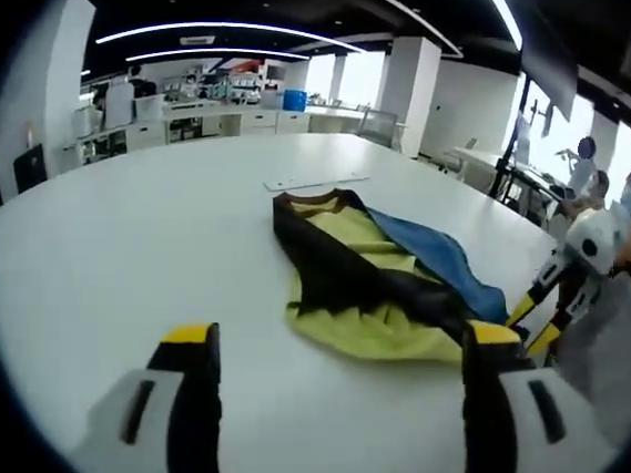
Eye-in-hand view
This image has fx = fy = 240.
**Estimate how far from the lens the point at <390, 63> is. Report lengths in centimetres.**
363.4 cm.

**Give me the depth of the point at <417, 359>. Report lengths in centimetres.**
19.9 cm.

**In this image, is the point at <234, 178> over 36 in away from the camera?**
No.

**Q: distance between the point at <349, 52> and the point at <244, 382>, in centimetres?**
722.3 cm.

